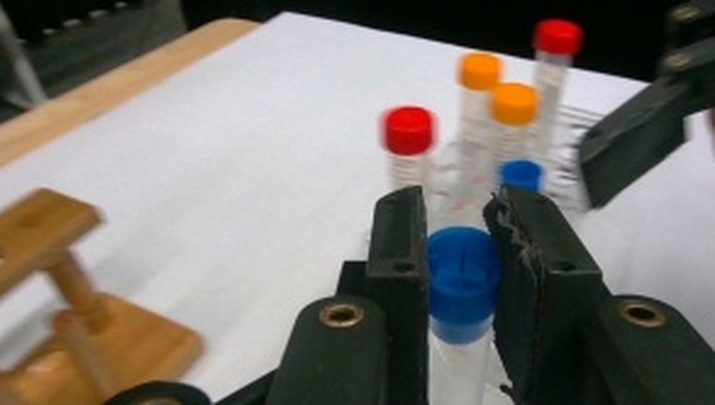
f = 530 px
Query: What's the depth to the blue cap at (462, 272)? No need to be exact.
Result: Roughly 9 centimeters from the viewpoint.
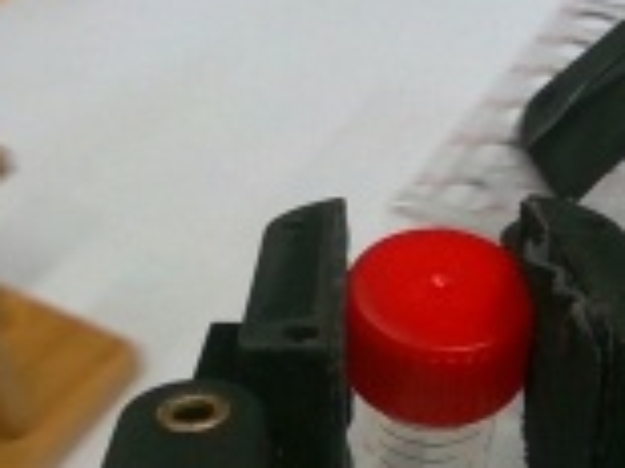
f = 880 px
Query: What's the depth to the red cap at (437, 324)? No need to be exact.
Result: Roughly 9 centimeters from the viewpoint.
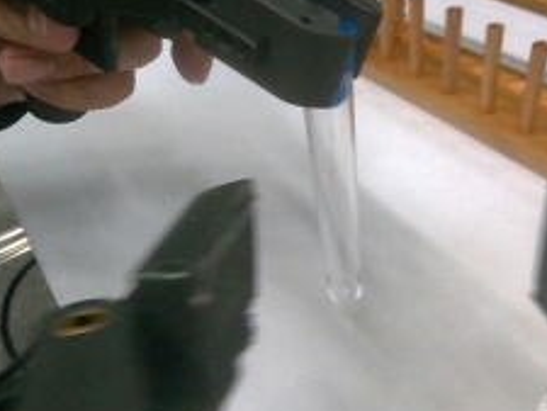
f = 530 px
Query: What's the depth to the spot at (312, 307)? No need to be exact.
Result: Roughly 26 centimeters from the viewpoint.
